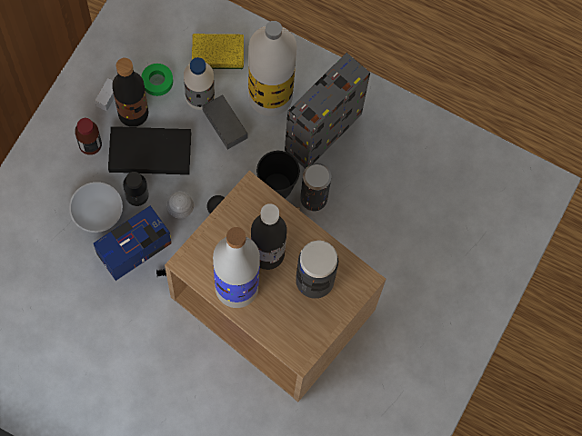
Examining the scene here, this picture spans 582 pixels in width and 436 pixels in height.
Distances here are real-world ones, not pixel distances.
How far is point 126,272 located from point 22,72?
676 mm

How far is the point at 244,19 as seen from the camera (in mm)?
2952

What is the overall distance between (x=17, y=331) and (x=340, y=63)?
0.78m

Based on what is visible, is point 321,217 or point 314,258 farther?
point 321,217

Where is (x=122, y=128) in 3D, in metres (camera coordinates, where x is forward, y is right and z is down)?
(2.846, -0.328, -0.174)

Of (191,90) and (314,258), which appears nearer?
(314,258)

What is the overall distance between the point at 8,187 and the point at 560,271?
1464 mm

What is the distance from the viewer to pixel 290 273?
256.0 cm

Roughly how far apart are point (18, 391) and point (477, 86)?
1.59 meters

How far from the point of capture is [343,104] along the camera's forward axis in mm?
2704

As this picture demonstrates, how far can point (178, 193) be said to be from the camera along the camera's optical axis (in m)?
2.79

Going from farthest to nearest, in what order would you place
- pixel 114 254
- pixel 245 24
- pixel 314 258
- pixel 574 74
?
pixel 574 74, pixel 245 24, pixel 114 254, pixel 314 258

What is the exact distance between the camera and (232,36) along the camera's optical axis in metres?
2.91

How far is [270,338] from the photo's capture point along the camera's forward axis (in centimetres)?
252.4

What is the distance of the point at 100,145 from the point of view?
2848 mm

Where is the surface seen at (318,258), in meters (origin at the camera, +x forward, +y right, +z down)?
(2.421, 0.046, 0.067)

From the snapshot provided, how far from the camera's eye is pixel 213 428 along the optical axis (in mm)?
2698
